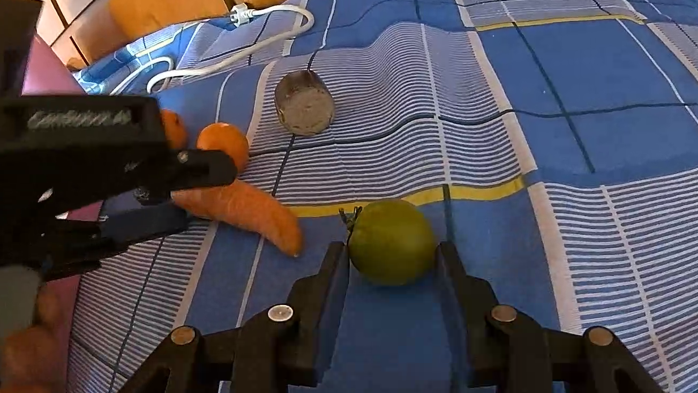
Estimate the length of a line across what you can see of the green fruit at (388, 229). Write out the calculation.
Actual span: about 3.2 cm
Edges: (382, 200), (401, 285)
Apparent span = sqrt((401 - 382)^2 + (285 - 200)^2) = 87 px
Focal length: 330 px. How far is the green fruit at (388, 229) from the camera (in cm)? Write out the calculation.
Distance = focal length * actual span / apparent span = 330 * 3.2 / 87 = 12.1 cm
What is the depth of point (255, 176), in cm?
18.4
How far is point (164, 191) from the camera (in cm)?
11.3
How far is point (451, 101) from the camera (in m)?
0.183
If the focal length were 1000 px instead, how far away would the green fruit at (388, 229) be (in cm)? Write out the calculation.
Distance = focal length * actual span / apparent span = 1000 * 3.2 / 87 = 36.8 cm
